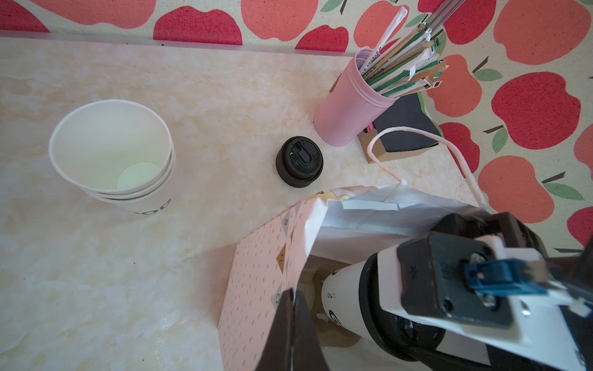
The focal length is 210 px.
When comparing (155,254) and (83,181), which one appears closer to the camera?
(83,181)

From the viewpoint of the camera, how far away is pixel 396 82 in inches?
12.48

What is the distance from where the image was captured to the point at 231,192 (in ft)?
1.181

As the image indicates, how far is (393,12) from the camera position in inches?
23.73

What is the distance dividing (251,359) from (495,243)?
155 mm

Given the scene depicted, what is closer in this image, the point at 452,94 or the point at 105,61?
the point at 105,61

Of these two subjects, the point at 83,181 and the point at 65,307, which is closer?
the point at 83,181

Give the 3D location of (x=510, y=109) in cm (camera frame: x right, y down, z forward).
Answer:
(60.8, -18.4, 57.4)

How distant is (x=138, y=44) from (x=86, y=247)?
1.177 feet

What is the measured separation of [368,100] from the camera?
36.2 centimetres

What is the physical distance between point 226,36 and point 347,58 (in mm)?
349

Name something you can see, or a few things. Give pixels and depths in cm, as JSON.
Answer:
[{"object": "loose black lid", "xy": [300, 162], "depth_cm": 38.3}, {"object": "cup", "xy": [343, 295], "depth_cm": 23.1}]

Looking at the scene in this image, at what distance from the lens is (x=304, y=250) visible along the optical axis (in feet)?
0.320

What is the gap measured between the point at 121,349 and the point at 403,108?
69.9 cm

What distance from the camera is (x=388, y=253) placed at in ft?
0.379

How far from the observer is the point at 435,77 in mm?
319

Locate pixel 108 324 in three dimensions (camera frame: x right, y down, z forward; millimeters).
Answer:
(-221, 162, 251)

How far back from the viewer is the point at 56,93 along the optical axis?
12.24 inches
